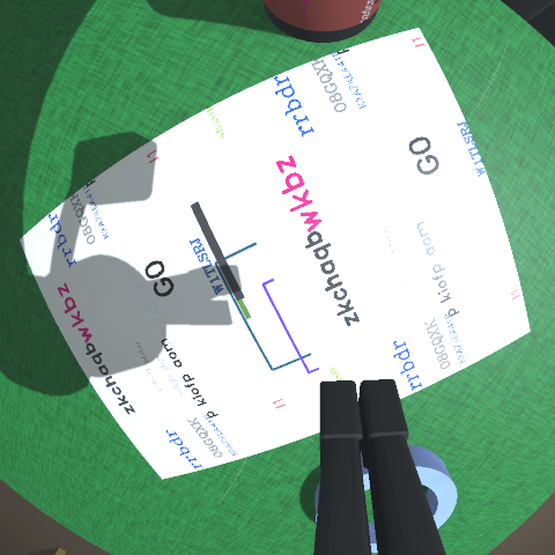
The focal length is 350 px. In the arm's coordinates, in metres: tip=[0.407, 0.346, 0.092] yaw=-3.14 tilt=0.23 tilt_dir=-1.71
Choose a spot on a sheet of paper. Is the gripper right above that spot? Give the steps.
Sheet of paper: pixel (282, 257)
Going straight down, the gripper lands at: (328, 291)
Offset right in the picture ≈ -0.026 m
Offset up in the picture ≈ 0.019 m
Picture right, in the arm's axes = (cos(yaw), sin(yaw)) = (cos(-3.14), sin(-3.14)) = (-1.000, -0.002)
Picture up, in the arm's axes = (-sin(yaw), cos(yaw)) = (0.002, -1.000)
Move = offset right × picture right + offset up × picture up = -0.026 × (-1.000, -0.002) + 0.019 × (0.002, -1.000) = (0.026, -0.019) m
Goal = tip + move = (0.407, 0.346) + (0.026, -0.019) = (0.433, 0.327) m
Distance to move = √(0.026² + (-0.019)²) = 0.032 m
Lined up (within 0.02 m)? 0.032 ≥ 0.02, so no
